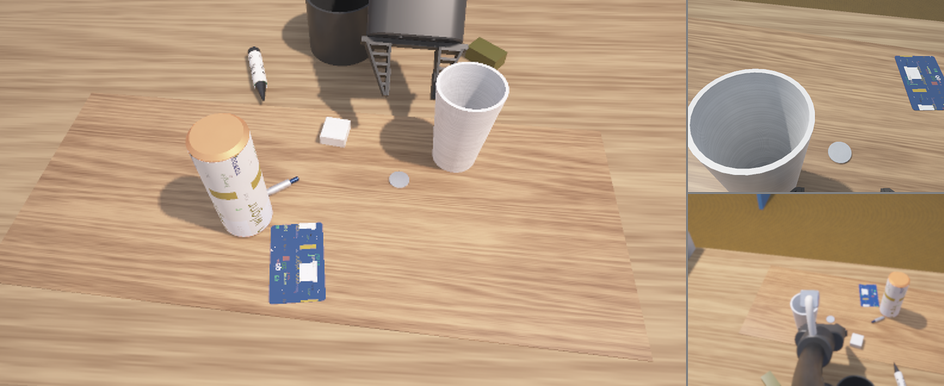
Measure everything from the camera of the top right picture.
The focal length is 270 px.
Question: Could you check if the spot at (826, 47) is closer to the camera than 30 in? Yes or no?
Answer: yes

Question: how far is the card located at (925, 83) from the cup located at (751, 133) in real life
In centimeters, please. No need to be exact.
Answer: About 21 cm.

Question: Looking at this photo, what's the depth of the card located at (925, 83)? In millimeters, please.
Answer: Estimated at 317 mm.

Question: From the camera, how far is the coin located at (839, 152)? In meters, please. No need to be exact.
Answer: Maybe 0.25 m.

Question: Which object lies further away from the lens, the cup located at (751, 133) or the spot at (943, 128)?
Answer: The spot at (943, 128) is farther.

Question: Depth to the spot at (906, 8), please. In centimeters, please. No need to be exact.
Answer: It's roughly 184 cm from the lens.

